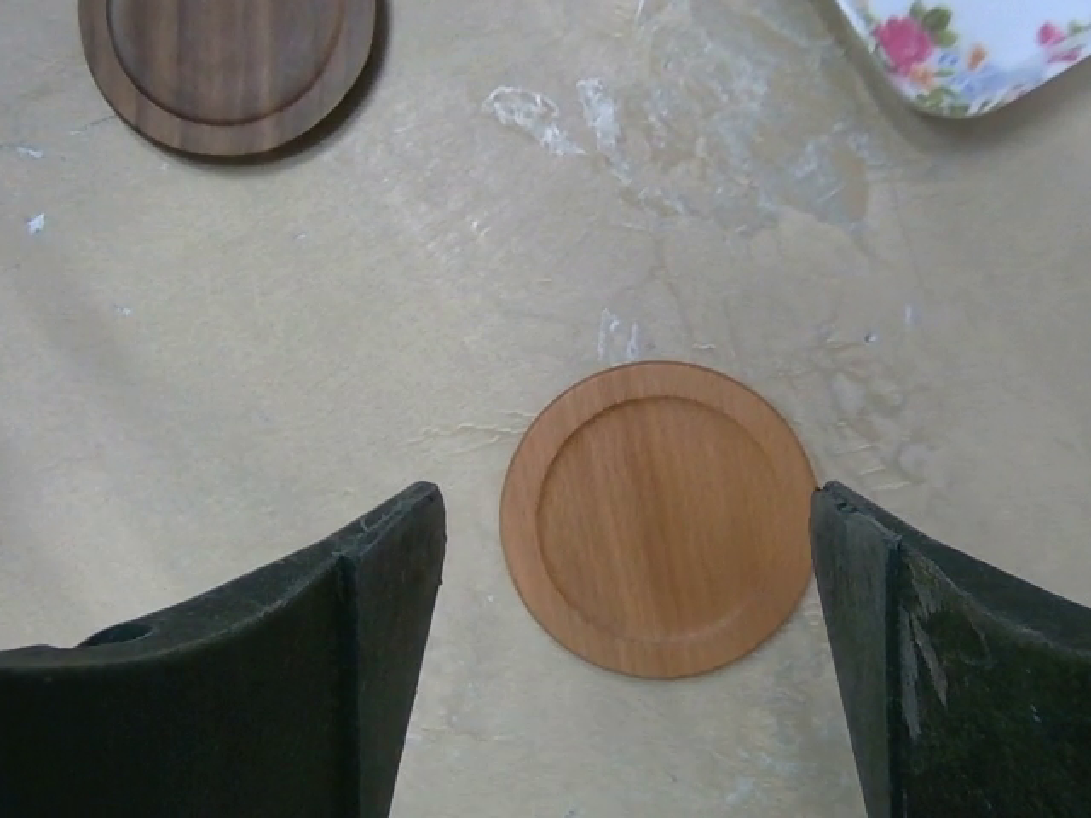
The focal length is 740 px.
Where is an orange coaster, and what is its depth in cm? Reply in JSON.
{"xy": [658, 481], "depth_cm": 21.0}
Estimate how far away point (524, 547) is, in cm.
21.0
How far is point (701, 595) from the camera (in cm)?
21.0
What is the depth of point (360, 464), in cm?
21.8
